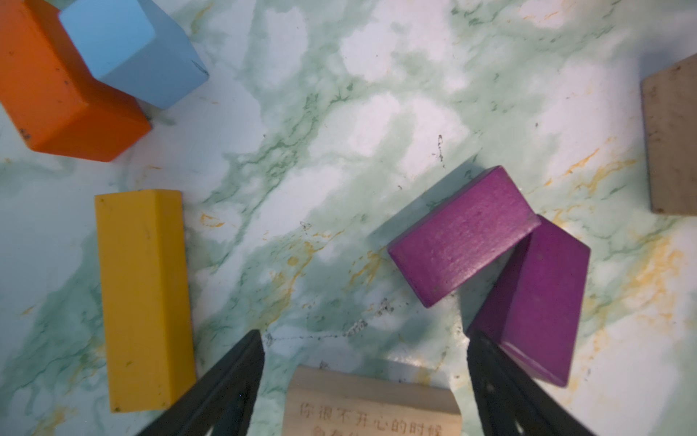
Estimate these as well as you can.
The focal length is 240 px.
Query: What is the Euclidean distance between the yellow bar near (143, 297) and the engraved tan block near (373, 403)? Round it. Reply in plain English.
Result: 11 cm or so.
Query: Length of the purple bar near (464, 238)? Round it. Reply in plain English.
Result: 6 cm, roughly.
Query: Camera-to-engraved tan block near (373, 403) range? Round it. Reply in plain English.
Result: Somewhere near 10 cm.
